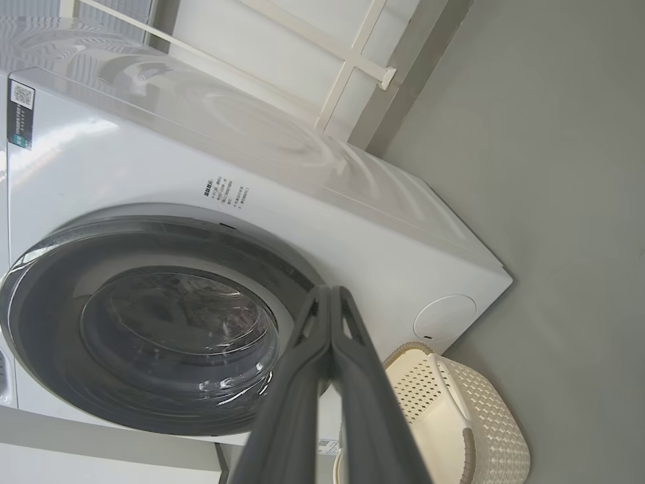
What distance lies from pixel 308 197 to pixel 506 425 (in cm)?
35.1

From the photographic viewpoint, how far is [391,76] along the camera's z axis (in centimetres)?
100.6

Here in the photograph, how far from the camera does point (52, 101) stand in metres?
0.299

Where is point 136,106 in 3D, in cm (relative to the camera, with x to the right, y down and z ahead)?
(-19.9, -14.4, 34.7)

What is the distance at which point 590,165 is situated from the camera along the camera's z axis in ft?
1.511

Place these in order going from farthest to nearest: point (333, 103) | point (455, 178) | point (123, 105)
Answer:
point (333, 103) > point (455, 178) > point (123, 105)

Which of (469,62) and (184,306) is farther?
(469,62)

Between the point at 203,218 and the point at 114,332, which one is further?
the point at 114,332

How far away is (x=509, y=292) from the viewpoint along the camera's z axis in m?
0.520

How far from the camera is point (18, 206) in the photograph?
35.2 centimetres

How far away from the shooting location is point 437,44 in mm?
941

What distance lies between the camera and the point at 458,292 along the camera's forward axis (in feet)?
1.628

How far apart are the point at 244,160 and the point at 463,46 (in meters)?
0.803

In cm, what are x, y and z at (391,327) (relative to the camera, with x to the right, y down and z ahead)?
(10.9, 13.7, 52.9)

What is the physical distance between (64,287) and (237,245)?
0.760 feet

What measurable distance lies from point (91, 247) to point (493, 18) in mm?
960

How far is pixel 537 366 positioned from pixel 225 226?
0.446m

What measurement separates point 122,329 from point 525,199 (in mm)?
685

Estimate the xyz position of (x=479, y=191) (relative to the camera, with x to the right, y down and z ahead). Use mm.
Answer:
(308, -98, 653)

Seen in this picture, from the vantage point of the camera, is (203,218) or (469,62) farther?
(469,62)

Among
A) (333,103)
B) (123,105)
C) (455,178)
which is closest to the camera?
(123,105)

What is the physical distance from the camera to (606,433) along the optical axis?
352mm

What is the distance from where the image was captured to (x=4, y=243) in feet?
1.222
